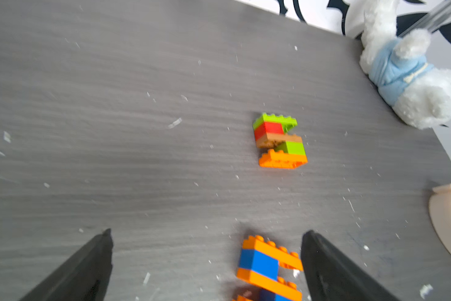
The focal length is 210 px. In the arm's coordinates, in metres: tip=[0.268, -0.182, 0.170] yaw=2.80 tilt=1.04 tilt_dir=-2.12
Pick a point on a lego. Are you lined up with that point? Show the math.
Lego: at (256, 261)
Spot straight below the gripper: (157, 255)
Offset right in the image ~ 0.103 m
Offset up in the image ~ -0.006 m
Image right, in the arm's axes = (cos(yaw), sin(yaw)) = (cos(2.80), sin(2.80)) = (-0.942, 0.335)
Image up, in the arm's axes = (-sin(yaw), cos(yaw)) = (-0.335, -0.942)
Move = offset right * image right + offset up * image up = 0.103 * (-0.942, 0.335) + (-0.006) * (-0.335, -0.942) = (-0.095, 0.040) m
Goal = tip + move = (0.268, -0.182) + (-0.095, 0.040) = (0.173, -0.142) m
Length of the move = sqrt((-0.095)**2 + 0.040**2) = 0.103 m
Lined up (within 0.02 m)? 0.103 >= 0.02, so no
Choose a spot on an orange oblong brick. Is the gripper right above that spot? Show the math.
Orange oblong brick: at (274, 159)
Spot straight below the gripper: (157, 255)
Offset right in the image ~ 0.148 m
Offset up in the image ~ 0.111 m
Image right, in the arm's axes = (cos(yaw), sin(yaw)) = (cos(2.80), sin(2.80)) = (-0.942, 0.335)
Image up, in the arm's axes = (-sin(yaw), cos(yaw)) = (-0.335, -0.942)
Move = offset right * image right + offset up * image up = 0.148 * (-0.942, 0.335) + 0.111 * (-0.335, -0.942) = (-0.177, -0.055) m
Goal = tip + move = (0.268, -0.182) + (-0.177, -0.055) = (0.091, -0.237) m
Length of the move = sqrt((-0.177)**2 + (-0.055)**2) = 0.185 m
Lined up (within 0.02 m)? 0.185 >= 0.02, so no
